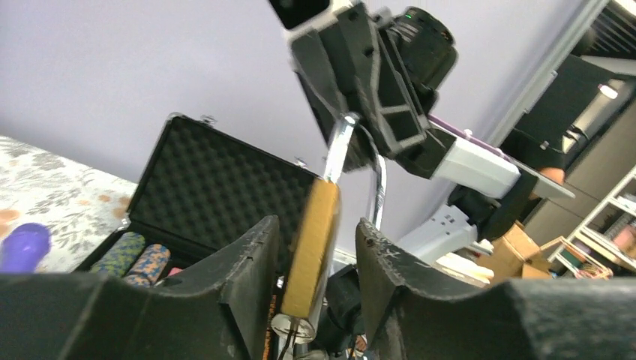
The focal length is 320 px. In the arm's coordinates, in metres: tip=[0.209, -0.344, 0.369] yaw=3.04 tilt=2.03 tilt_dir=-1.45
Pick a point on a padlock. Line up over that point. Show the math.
Padlock: at (295, 322)
Where the gripper would land: (314, 223)
Gap right in the picture ≈ -0.003 m
Gap up in the picture ≈ -0.054 m
Picture right, in the arm's axes = (cos(yaw), sin(yaw)) = (cos(3.04), sin(3.04)) = (-0.995, 0.101)
Picture up, in the arm's axes = (-sin(yaw), cos(yaw)) = (-0.101, -0.995)
Move = gap right × picture right + gap up × picture up = -0.003 × (-0.995, 0.101) + (-0.054) × (-0.101, -0.995) = (0.008, 0.053) m
New position = tip + move = (0.209, -0.344) + (0.008, 0.053) = (0.217, -0.291) m
Distance to move = √(0.008² + 0.053²) = 0.054 m
Lined up before moving (within 0.02 m)? 0.054 ≥ 0.02, so no
